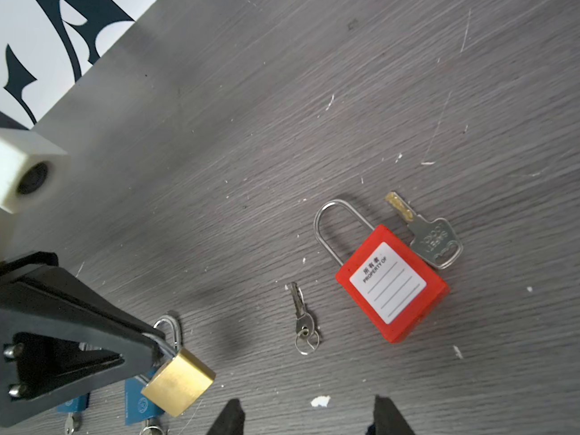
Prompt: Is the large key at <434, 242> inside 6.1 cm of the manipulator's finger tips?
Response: no

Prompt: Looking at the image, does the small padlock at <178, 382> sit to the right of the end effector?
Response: no

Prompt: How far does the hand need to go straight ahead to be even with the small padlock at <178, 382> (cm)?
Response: 6.4 cm

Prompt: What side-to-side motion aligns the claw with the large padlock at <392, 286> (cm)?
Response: 4.3 cm to the right

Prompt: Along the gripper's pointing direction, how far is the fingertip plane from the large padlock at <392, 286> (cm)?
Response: 6.4 cm

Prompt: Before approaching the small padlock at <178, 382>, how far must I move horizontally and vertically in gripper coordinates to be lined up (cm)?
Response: 7.6 cm to the left, 6.2 cm down

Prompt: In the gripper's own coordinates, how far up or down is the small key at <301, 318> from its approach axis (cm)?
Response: 4.1 cm down

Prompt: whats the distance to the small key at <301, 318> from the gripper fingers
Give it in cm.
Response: 10.0 cm

